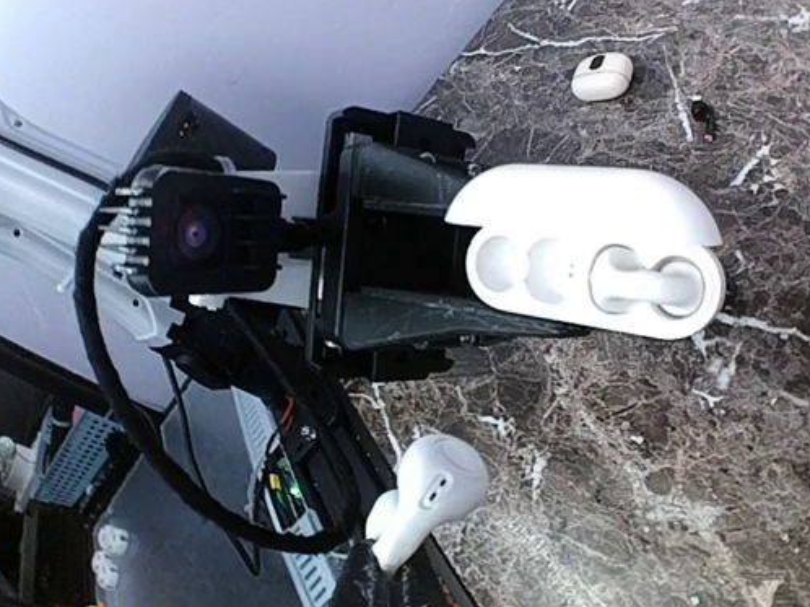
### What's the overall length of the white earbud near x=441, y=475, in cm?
2.3

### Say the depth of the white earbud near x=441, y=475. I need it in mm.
86

